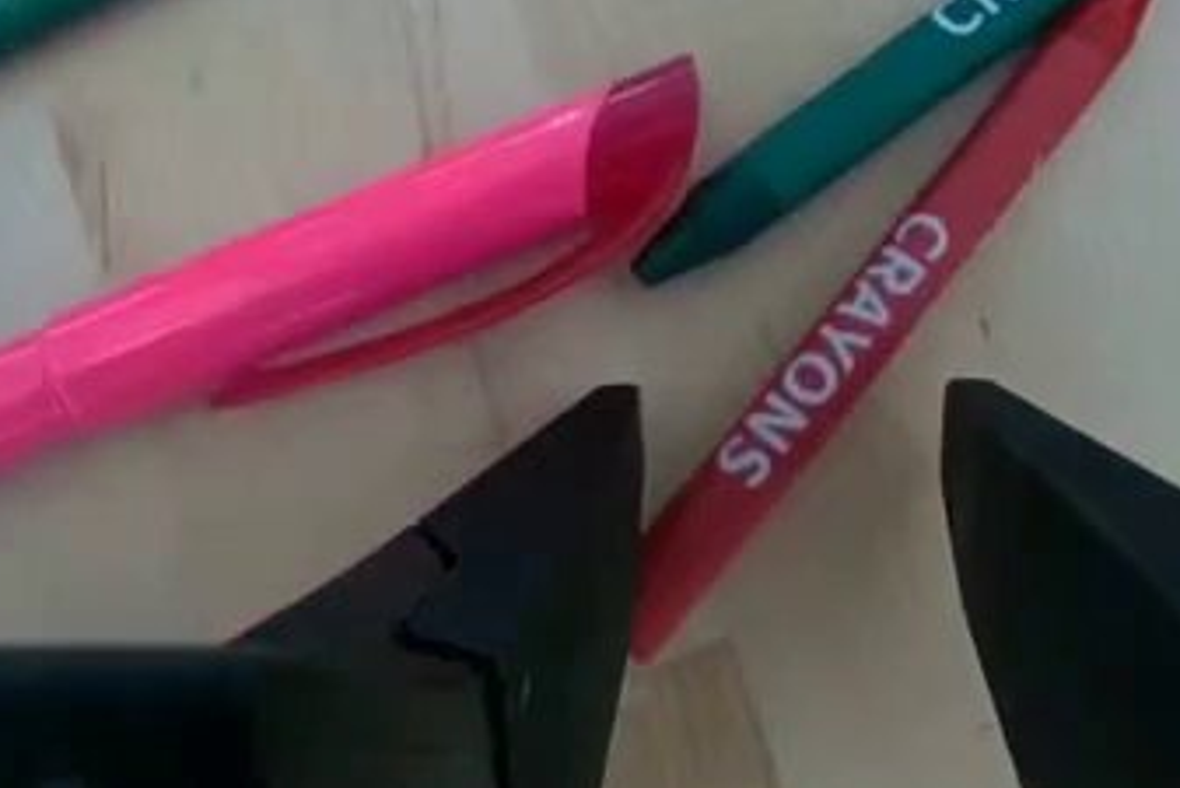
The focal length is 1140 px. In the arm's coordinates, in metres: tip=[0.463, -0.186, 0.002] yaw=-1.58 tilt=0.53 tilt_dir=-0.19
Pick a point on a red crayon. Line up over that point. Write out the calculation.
Red crayon: pixel (894, 313)
Where the gripper would land: (798, 439)
Gap right in the image ≈ 0.009 m
Gap up in the image ≈ 0.012 m
Image right, in the arm's axes = (cos(yaw), sin(yaw)) = (cos(-1.58), sin(-1.58)) = (-0.009, -1.000)
Image up, in the arm's axes = (-sin(yaw), cos(yaw)) = (1.000, -0.009)
Move = gap right × image right + gap up × image up = 0.009 × (-0.009, -1.000) + 0.012 × (1.000, -0.009) = (0.012, -0.009) m
Target = tip + move = (0.463, -0.186) + (0.012, -0.009) = (0.475, -0.195) m
Distance to move = √(0.012² + (-0.009)²) = 0.015 m
Lined up to begin with (within 0.02 m)? 0.015 < 0.02, so yes
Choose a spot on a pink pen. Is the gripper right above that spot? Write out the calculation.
Pink pen: pixel (131, 390)
Where the gripper would land: (798, 439)
Gap right in the image ≈ -0.061 m
Gap up in the image ≈ 0.004 m
Image right, in the arm's axes = (cos(yaw), sin(yaw)) = (cos(-1.58), sin(-1.58)) = (-0.009, -1.000)
Image up, in the arm's axes = (-sin(yaw), cos(yaw)) = (1.000, -0.009)
Move = gap right × image right + gap up × image up = -0.061 × (-0.009, -1.000) + 0.004 × (1.000, -0.009) = (0.005, 0.061) m
Target = tip + move = (0.463, -0.186) + (0.005, 0.061) = (0.468, -0.125) m
Distance to move = √(0.005² + 0.061²) = 0.061 m
Lined up (within 0.02 m)? 0.061 ≥ 0.02, so no
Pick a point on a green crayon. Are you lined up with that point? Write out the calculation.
Green crayon: pixel (992, 8)
Where the gripper would land: (798, 439)
Gap right in the image ≈ 0.019 m
Gap up in the image ≈ 0.042 m
Image right, in the arm's axes = (cos(yaw), sin(yaw)) = (cos(-1.58), sin(-1.58)) = (-0.009, -1.000)
Image up, in the arm's axes = (-sin(yaw), cos(yaw)) = (1.000, -0.009)
Move = gap right × image right + gap up × image up = 0.019 × (-0.009, -1.000) + 0.042 × (1.000, -0.009) = (0.042, -0.019) m
Target = tip + move = (0.463, -0.186) + (0.042, -0.019) = (0.505, -0.205) m
Distance to move = √(0.042² + (-0.019)²) = 0.046 m
Lined up (within 0.02 m)? 0.046 ≥ 0.02, so no
